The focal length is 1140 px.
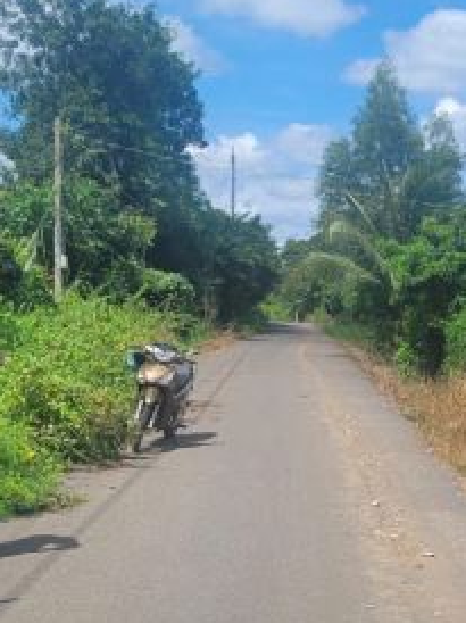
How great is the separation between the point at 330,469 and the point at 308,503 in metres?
2.23

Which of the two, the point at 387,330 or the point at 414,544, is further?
the point at 387,330

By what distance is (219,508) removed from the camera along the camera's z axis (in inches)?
374

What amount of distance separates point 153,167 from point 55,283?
14228 millimetres

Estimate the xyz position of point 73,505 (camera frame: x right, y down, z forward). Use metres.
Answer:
(-1.32, 1.61, 9.46)

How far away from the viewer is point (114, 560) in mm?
7468

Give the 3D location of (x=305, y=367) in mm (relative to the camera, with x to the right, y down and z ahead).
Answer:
(2042, 1568, 31938)

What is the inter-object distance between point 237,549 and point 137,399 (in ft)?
19.0

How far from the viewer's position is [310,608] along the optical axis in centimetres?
635

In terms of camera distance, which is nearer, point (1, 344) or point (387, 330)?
point (1, 344)

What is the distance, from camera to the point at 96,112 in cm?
3847

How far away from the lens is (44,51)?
40.1 metres

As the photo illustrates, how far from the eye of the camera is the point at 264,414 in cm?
1788

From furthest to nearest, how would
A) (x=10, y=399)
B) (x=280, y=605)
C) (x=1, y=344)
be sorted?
(x=1, y=344) > (x=10, y=399) > (x=280, y=605)

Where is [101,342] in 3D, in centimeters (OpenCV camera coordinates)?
(-190, 45, 1656)

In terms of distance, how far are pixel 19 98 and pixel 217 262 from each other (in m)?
14.7

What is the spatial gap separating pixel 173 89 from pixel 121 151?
3.69 meters

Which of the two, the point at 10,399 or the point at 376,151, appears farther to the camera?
the point at 376,151

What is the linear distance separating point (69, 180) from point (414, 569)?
26.6 m

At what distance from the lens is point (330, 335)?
57.9m

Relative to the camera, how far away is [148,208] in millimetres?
39683

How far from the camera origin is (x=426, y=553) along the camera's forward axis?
789cm

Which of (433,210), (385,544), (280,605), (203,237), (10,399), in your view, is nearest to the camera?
(280,605)
